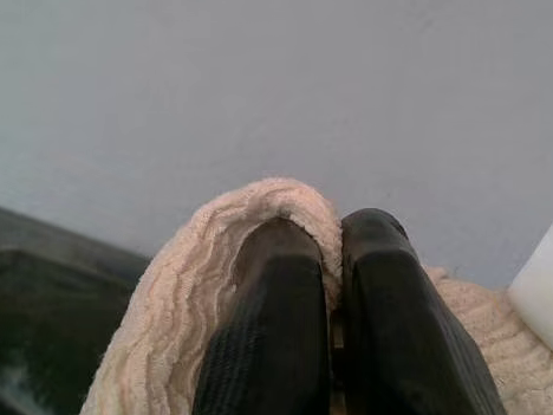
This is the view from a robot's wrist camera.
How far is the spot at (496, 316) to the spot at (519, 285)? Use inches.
Around 0.3 in, point to point.
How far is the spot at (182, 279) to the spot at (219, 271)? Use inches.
Around 0.3 in, point to point.
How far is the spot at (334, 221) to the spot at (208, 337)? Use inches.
Around 1.2 in, point to point.
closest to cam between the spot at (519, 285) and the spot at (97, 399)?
The spot at (97, 399), I think.
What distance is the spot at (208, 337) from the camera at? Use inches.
The spot at (208, 337) sits about 3.1 in away.
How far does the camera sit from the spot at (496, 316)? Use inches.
Approximately 3.7 in.
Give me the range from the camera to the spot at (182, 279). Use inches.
3.4 in from the camera.
